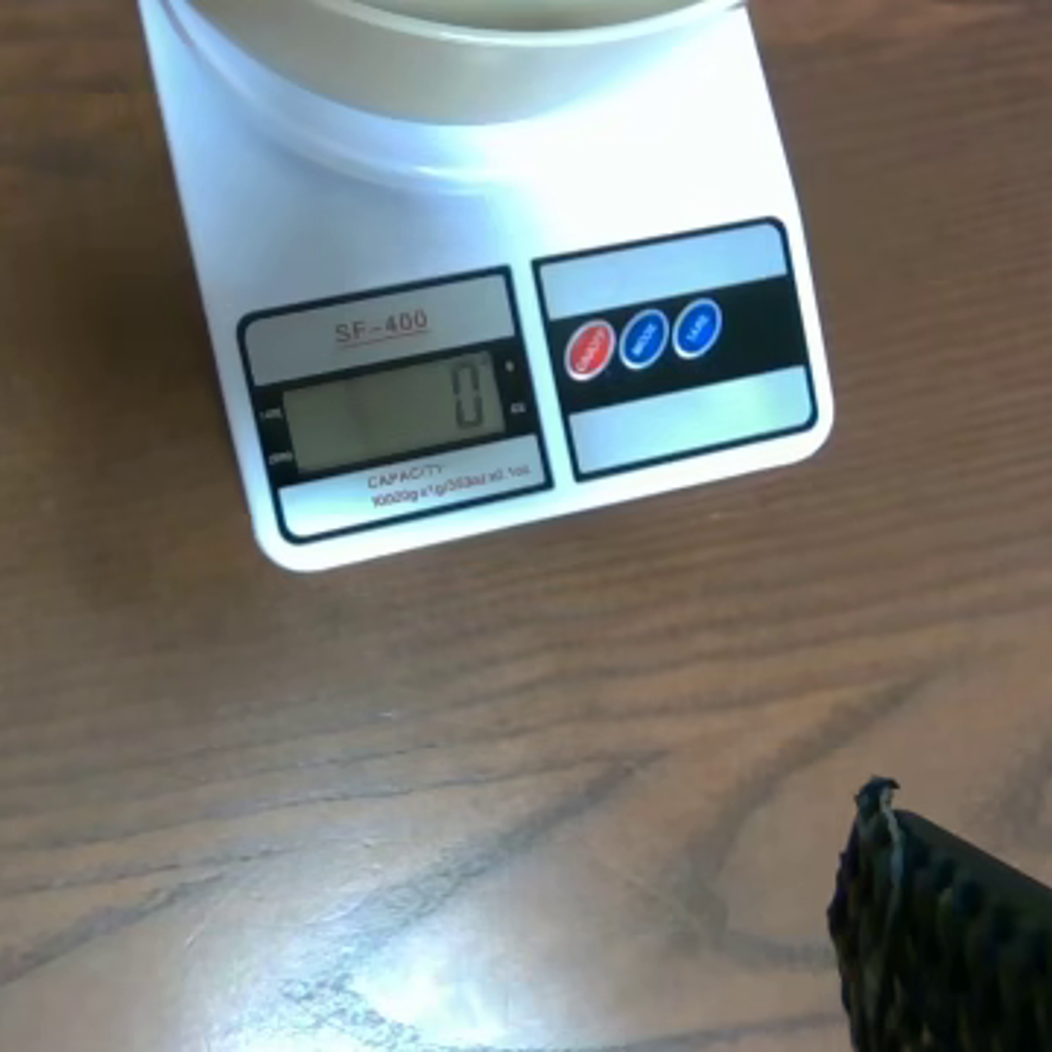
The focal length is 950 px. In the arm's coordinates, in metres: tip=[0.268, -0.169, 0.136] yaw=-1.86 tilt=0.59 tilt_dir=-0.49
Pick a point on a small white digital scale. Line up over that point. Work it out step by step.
Small white digital scale: pixel (512, 311)
Spot straight below the gripper: (316, 729)
Offset right in the image: about 0.044 m
Offset up in the image: about 0.102 m
Image right, in the arm's axes = (cos(yaw), sin(yaw)) = (cos(-1.86), sin(-1.86)) = (-0.285, -0.958)
Image up, in the arm's axes = (-sin(yaw), cos(yaw)) = (0.958, -0.285)
Move = offset right * image right + offset up * image up = 0.044 * (-0.285, -0.958) + 0.102 * (0.958, -0.285) = (0.085, -0.071) m
Target = tip + move = (0.268, -0.169) + (0.085, -0.071) = (0.353, -0.240) m
Length of the move = sqrt(0.085^2 + (-0.071)^2) = 0.111 m
Lined up before moving (within 0.02 m)? 0.111 >= 0.02, so no
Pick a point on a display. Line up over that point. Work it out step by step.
Display: pixel (401, 410)
Spot straight below the gripper: (316, 729)
Offset right in the image: about 0.018 m
Offset up in the image: about 0.077 m
Image right, in the arm's axes = (cos(yaw), sin(yaw)) = (cos(-1.86), sin(-1.86)) = (-0.285, -0.958)
Image up, in the arm's axes = (-sin(yaw), cos(yaw)) = (0.958, -0.285)
Move = offset right * image right + offset up * image up = 0.018 * (-0.285, -0.958) + 0.077 * (0.958, -0.285) = (0.069, -0.039) m
Target = tip + move = (0.268, -0.169) + (0.069, -0.039) = (0.337, -0.208) m
Length of the move = sqrt(0.069^2 + (-0.039)^2) = 0.079 m
Lined up before moving (within 0.02 m)? 0.079 >= 0.02, so no
